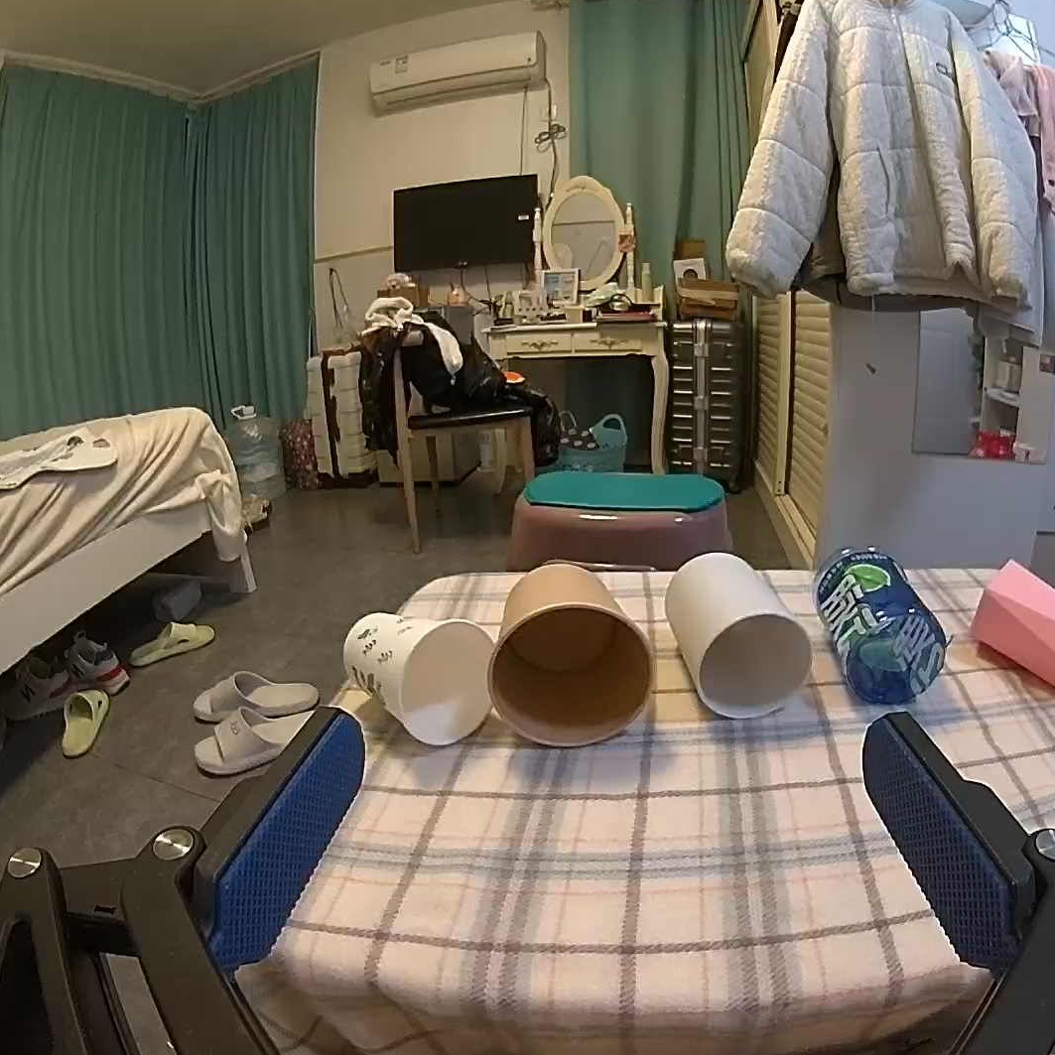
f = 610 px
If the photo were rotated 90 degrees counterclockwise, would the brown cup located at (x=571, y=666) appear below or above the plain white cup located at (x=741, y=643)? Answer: below
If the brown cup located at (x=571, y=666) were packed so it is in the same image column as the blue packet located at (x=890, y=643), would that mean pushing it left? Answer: no
